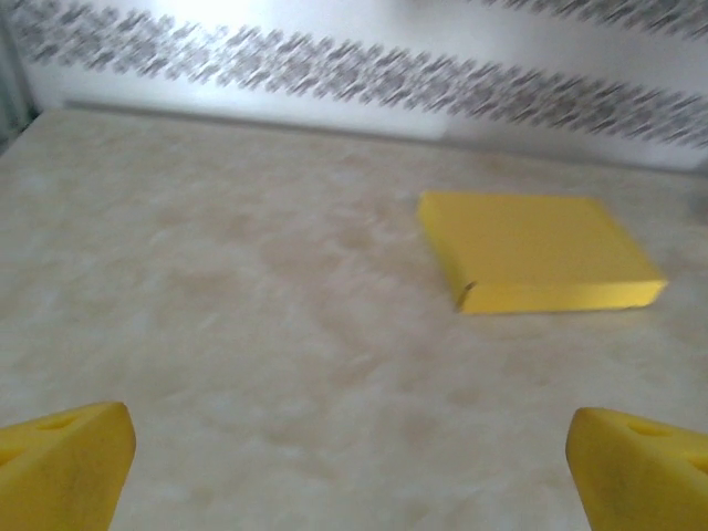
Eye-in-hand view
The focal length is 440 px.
Q1. For the paper box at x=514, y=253, what's the left/right correction for the gripper? I need it in inches.
A1. right: 5.8

Q2. Along the direction of approach, how far does the paper box lie ahead of the tips? I need it in inches.
A2. 11.4

